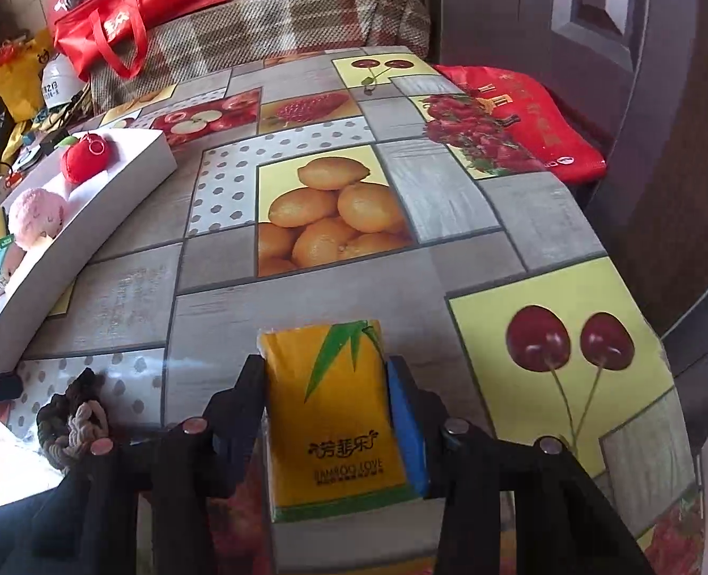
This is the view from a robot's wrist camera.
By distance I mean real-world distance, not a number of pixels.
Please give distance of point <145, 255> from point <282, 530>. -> 20 centimeters.
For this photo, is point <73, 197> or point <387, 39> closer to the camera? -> Point <73, 197>.
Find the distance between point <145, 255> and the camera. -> 20 centimeters.
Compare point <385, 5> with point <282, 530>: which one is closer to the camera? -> Point <282, 530>.
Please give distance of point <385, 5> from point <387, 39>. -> 7 centimeters.
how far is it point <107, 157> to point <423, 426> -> 40 centimeters.
